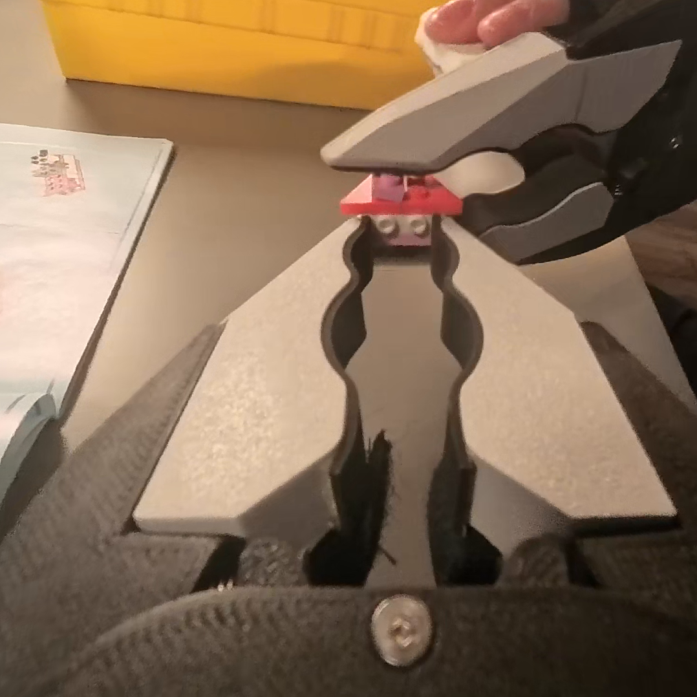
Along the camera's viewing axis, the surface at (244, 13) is 32.7 centimeters out.
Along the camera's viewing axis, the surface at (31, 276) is 23.3 centimeters out.
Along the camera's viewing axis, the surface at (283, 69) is 36.3 centimeters out.
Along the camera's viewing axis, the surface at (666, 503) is 6.5 centimeters out.
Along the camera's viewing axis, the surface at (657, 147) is 15.3 centimeters out.
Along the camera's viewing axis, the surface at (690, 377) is 35.7 centimeters out.
